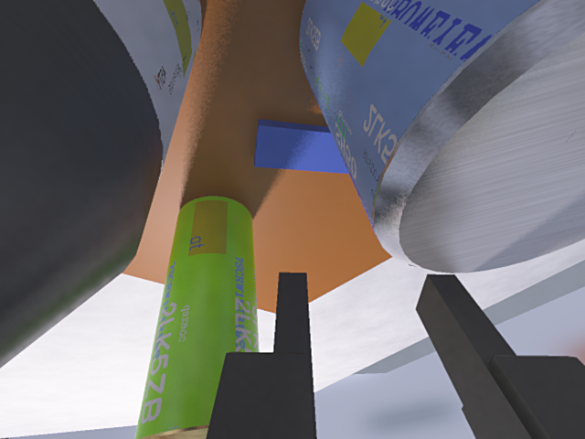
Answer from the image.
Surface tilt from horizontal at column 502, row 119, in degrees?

0

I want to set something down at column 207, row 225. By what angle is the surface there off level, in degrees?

90

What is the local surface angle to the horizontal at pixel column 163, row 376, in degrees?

90

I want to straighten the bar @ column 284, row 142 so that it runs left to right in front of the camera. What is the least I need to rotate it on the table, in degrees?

11

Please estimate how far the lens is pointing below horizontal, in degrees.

41

